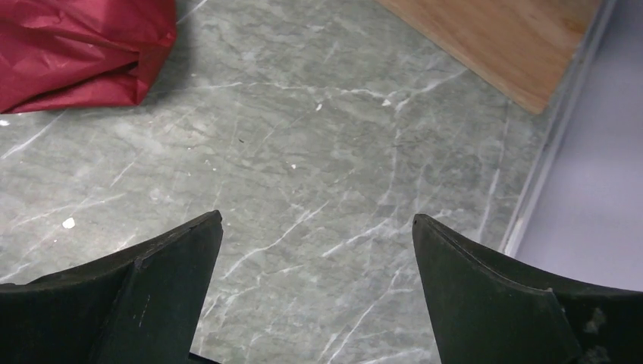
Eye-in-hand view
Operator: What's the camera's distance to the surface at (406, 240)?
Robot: ~36.5 centimeters
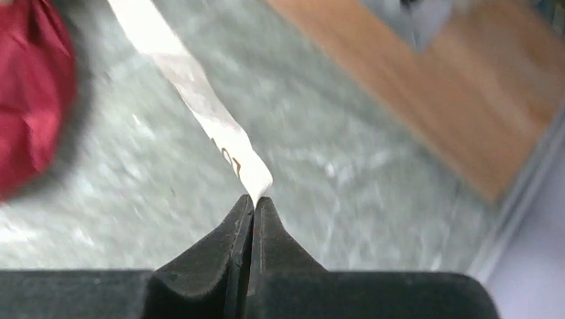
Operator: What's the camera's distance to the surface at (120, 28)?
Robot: ~38.1 centimeters
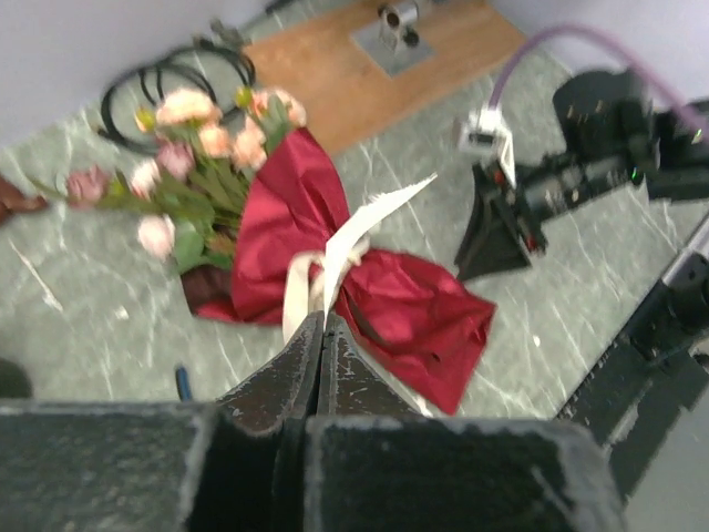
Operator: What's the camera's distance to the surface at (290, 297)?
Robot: ~51.9 centimeters
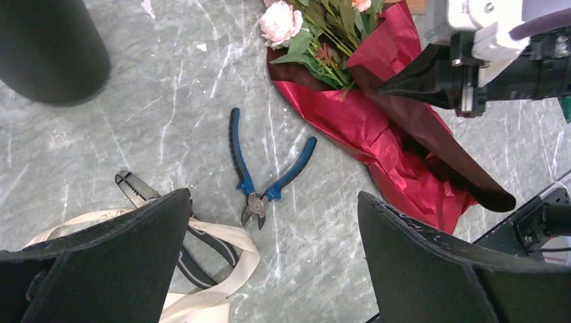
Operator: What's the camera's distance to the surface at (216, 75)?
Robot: ~38.1 centimeters
